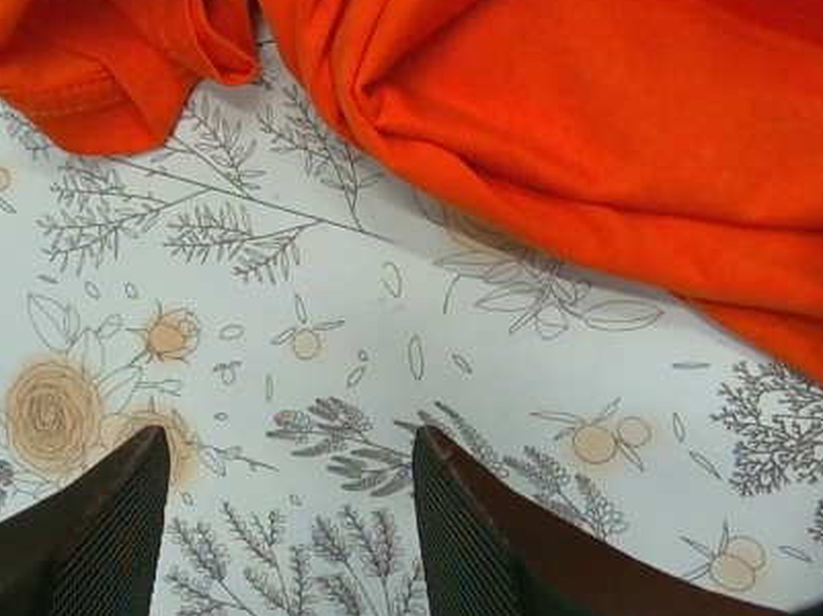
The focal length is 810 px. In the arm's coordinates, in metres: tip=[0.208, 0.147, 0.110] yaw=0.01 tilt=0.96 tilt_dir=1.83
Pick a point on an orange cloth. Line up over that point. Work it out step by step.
Orange cloth: at (575, 52)
Going straight down, the gripper lands at: (405, 418)
Gap right in the picture ≈ 0.050 m
Gap up in the picture ≈ 0.100 m
Picture right, in the arm's axes = (cos(yaw), sin(yaw)) = (cos(0.01), sin(0.01)) = (1.000, 0.010)
Picture up, in the arm's axes = (-sin(yaw), cos(yaw)) = (-0.010, 1.000)
Move = gap right · picture right + gap up · picture up = 0.050 · (1.000, 0.010) + 0.100 · (-0.010, 1.000) = (0.049, 0.101) m
New position = tip + move = (0.208, 0.147) + (0.049, 0.101) = (0.257, 0.248) m
Distance to move = √(0.049² + 0.101²) = 0.112 m
Lined up already (within 0.02 m)? 0.112 ≥ 0.02, so no
